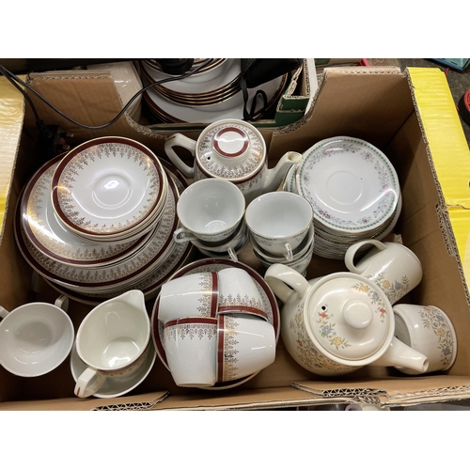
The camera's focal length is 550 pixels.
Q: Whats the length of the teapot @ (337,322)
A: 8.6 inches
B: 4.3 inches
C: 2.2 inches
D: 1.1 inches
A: A
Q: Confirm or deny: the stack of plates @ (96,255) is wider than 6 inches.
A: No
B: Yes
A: B
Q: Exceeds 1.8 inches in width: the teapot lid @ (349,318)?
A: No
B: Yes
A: B
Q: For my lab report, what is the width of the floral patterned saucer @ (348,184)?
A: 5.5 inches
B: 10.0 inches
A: A
